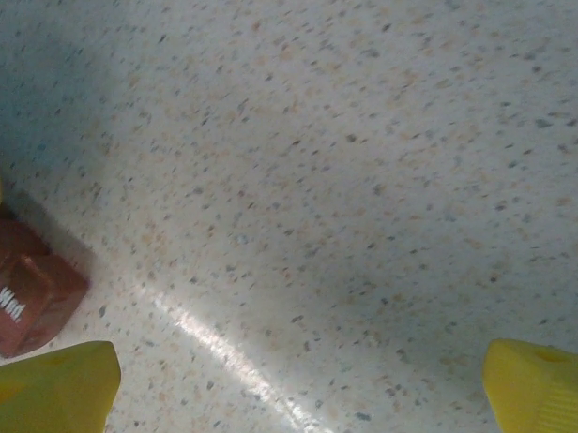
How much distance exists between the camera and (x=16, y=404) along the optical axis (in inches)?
2.45

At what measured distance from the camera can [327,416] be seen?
0.467ft

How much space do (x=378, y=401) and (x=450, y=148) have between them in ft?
0.334

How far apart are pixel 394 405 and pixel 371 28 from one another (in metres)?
0.152

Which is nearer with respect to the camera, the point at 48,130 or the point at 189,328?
the point at 189,328

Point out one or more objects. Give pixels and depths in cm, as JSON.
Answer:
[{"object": "containers", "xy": [25, 298], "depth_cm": 15.5}]

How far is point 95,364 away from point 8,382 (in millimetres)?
17

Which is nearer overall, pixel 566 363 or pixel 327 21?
pixel 566 363

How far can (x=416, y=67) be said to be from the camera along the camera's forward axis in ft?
0.485

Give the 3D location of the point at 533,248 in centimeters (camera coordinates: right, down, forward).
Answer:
(9.0, 1.2, 13.2)

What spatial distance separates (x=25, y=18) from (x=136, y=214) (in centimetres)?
12.7

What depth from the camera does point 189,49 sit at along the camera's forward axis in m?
0.173

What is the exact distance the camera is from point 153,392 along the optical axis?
0.526 feet

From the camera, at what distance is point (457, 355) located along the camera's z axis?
134mm

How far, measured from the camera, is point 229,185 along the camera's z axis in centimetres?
16.2

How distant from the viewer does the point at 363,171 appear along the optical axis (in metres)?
0.149

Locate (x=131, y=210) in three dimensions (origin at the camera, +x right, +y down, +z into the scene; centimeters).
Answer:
(-7.3, -0.3, 17.1)

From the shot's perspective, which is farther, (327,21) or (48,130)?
(48,130)
